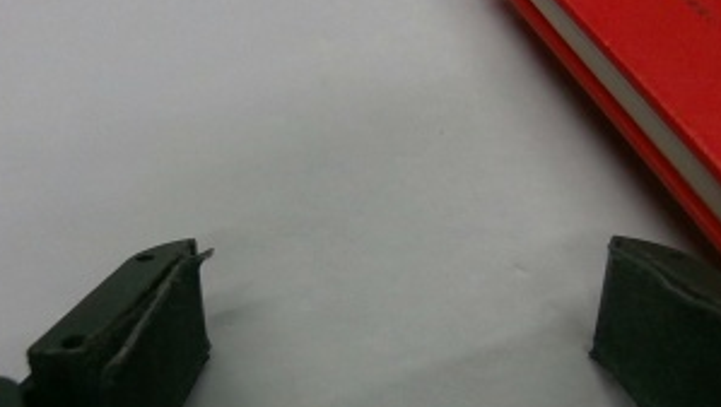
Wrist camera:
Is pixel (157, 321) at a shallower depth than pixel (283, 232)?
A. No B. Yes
B.

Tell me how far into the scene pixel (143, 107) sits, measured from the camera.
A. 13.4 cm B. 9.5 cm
A.

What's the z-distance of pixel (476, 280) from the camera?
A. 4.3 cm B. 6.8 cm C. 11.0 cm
C.

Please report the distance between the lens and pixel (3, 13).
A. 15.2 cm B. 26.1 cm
A.

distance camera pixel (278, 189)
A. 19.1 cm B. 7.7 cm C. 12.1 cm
C.

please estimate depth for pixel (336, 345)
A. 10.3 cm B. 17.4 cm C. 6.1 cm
A.

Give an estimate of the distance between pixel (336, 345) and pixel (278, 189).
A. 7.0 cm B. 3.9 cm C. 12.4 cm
B.

